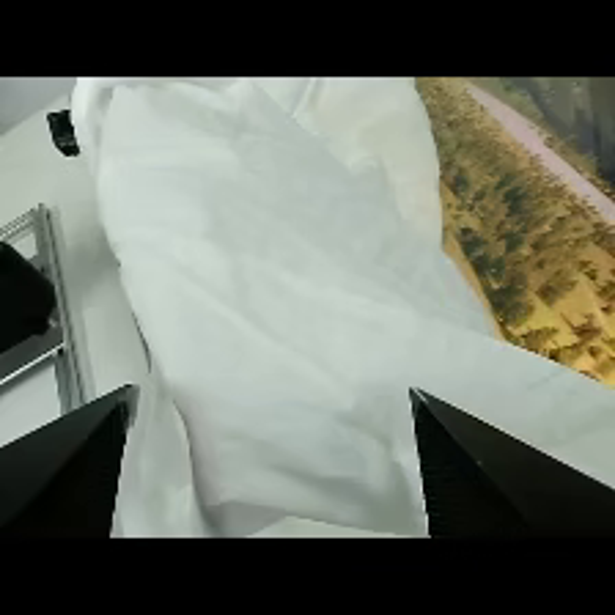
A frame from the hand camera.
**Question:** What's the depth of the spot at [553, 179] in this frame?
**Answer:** 614 millimetres

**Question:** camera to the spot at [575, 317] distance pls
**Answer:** 520 millimetres

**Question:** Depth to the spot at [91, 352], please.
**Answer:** 699 millimetres

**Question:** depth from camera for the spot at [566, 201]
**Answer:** 593 millimetres

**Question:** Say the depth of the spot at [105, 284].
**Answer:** 765 millimetres

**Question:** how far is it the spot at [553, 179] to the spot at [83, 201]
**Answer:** 615 millimetres

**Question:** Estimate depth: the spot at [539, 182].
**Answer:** 618 millimetres

